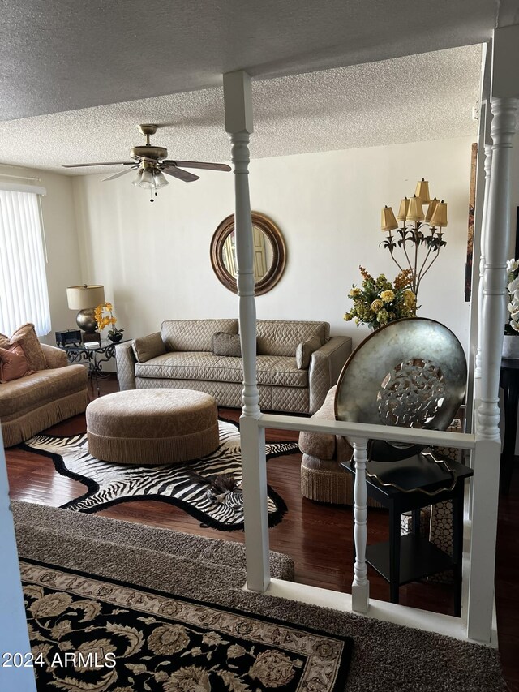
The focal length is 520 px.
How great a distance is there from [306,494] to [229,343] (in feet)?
8.47

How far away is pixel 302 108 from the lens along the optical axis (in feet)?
11.8

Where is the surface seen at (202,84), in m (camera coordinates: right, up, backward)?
(-0.23, 1.05, -2.10)

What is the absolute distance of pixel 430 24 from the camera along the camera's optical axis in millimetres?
1623

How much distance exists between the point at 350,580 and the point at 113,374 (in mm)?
5084

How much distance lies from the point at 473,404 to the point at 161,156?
2682 mm

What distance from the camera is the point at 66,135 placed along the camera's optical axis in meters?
4.21

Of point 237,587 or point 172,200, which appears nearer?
point 237,587

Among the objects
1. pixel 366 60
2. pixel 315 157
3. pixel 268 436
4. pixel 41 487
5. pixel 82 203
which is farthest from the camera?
pixel 82 203

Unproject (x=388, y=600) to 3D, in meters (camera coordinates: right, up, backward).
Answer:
(0.58, -1.15, -2.35)

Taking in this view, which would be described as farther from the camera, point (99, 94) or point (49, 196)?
point (49, 196)

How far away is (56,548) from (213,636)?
3.29 feet

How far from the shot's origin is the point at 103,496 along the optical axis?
3516 mm

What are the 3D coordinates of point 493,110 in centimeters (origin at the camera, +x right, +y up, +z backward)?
(74, 75, -166)

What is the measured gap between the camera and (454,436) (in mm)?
1810

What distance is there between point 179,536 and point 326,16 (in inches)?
90.8

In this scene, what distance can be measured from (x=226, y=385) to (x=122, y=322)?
219 cm

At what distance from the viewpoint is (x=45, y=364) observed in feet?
17.8

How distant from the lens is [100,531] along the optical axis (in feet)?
8.86

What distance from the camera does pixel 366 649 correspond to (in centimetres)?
176

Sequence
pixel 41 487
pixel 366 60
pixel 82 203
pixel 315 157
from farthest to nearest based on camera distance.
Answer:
pixel 82 203, pixel 315 157, pixel 41 487, pixel 366 60

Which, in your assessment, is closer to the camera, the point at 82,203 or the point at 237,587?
the point at 237,587

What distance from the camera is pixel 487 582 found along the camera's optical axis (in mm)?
1793
